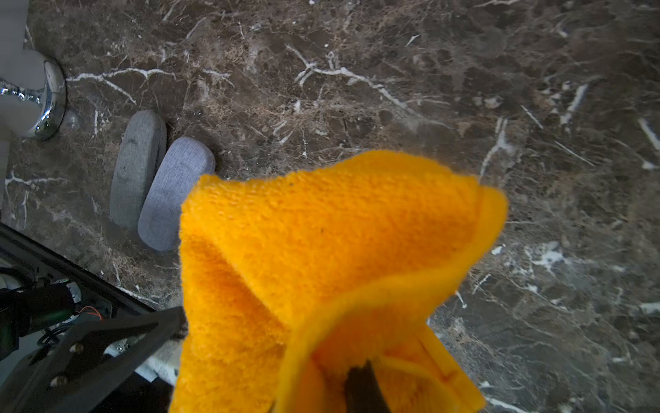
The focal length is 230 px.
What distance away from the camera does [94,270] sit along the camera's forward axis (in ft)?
1.334

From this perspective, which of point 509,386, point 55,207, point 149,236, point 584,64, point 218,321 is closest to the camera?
point 218,321

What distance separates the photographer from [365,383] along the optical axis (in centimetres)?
6.4

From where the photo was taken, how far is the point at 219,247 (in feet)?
0.261

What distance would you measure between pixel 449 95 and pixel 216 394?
0.304m

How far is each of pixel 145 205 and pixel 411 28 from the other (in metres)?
0.404

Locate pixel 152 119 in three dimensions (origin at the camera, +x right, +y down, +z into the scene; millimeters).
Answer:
(-252, -115, 330)

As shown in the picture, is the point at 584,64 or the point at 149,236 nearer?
the point at 584,64

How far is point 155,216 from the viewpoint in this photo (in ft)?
1.052

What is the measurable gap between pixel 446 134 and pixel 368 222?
239 mm

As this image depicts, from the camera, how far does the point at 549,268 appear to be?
0.779ft

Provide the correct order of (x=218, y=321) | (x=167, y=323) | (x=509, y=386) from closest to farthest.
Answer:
(x=218, y=321) < (x=167, y=323) < (x=509, y=386)

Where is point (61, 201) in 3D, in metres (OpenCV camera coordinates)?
(-0.492, -0.006, 0.423)

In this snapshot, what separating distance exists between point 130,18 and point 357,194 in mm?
523

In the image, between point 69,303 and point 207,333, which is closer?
point 207,333

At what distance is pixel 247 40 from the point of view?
0.317m

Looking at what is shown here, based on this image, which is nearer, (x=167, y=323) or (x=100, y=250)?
(x=167, y=323)

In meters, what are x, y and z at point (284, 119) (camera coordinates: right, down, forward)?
(-0.058, -0.105, 0.306)

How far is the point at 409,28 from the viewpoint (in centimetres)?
26.5

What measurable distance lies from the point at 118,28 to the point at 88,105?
0.132m

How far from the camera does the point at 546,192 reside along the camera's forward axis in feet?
0.775

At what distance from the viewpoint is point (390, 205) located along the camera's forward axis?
67 mm

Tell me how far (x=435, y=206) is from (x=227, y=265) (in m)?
0.070
